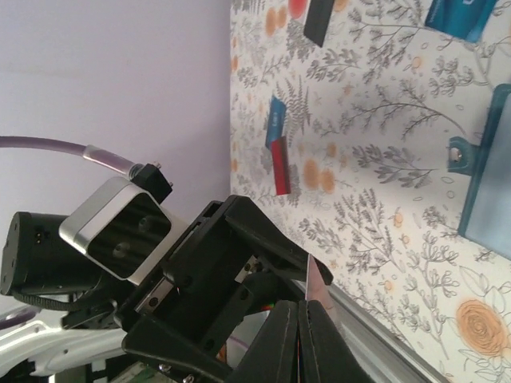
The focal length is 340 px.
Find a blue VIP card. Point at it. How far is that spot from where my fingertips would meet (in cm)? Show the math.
Where the fingertips would meet: at (303, 316), depth ≈ 9.5 cm
Blue VIP card: at (276, 111), depth ≈ 52.1 cm
Ahead = object depth - fingertip depth = 52.1 - 9.5 = 42.6 cm
Right of the fingertips ≈ -3.2 cm
Down from the fingertips ≈ -16.1 cm
Total distance = √(ahead² + right² + down²) = √(42.6² + (-3.2)² + (-16.1)²) = 45.7 cm
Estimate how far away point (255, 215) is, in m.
0.219
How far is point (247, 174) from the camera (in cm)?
66.9
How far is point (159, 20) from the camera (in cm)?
64.9
